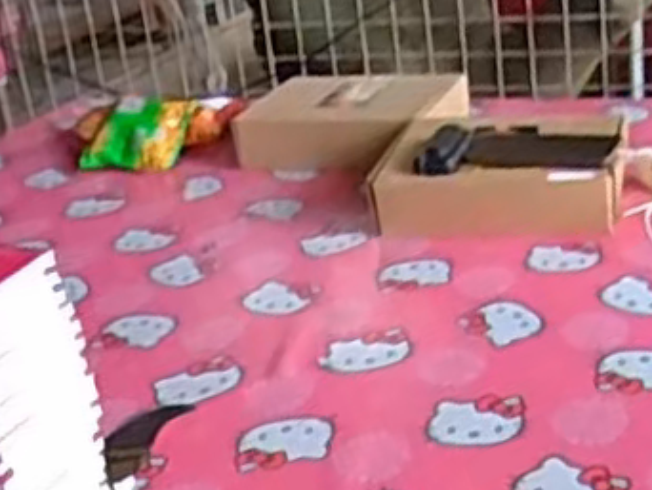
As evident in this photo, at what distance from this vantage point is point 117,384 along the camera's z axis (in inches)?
43.36

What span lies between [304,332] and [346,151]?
504 mm

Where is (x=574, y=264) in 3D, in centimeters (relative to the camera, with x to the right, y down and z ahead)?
(26.3, 2.0, 119.6)

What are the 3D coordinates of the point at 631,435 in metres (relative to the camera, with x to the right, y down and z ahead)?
(0.242, 0.151, 0.886)

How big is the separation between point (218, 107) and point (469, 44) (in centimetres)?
44.2

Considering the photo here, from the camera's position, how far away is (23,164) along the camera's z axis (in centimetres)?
181.7

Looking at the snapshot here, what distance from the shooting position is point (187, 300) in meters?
1.260

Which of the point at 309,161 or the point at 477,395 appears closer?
the point at 477,395

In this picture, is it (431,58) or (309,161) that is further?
(431,58)

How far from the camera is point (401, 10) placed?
1.906 meters

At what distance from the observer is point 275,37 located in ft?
6.671

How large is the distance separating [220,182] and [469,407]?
0.751 m

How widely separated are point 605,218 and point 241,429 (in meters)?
0.502

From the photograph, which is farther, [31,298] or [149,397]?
[149,397]

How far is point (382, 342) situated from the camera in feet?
3.601

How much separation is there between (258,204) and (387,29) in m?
0.555

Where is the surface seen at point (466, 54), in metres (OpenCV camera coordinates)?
(0.226, -0.307, 1.847)

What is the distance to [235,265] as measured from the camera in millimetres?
1322

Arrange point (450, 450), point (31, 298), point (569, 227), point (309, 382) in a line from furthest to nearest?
point (569, 227) > point (309, 382) > point (450, 450) > point (31, 298)

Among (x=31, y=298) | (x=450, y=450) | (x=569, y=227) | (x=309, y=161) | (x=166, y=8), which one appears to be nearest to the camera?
(x=31, y=298)

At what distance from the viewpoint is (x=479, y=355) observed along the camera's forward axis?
3.429 ft

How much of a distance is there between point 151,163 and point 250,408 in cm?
75.5

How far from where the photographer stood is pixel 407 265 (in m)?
1.233
